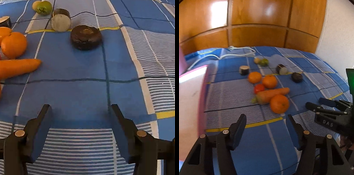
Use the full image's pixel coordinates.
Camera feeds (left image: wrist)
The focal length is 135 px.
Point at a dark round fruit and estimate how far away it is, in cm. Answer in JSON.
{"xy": [86, 37], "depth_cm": 17.2}
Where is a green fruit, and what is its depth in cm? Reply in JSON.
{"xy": [44, 7], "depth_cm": 24.2}
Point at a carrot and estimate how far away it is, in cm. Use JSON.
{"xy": [6, 68], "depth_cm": 14.1}
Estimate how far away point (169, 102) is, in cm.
12.2
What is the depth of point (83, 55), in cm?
17.3
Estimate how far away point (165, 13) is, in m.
0.260
